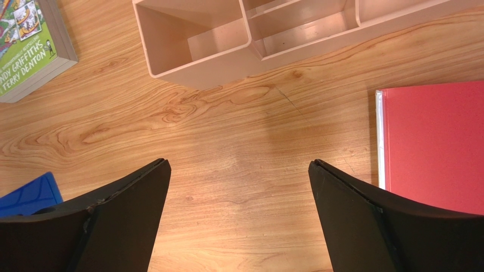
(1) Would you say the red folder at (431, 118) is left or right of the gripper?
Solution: right
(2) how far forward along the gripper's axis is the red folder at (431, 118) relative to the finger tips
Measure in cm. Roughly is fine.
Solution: 6
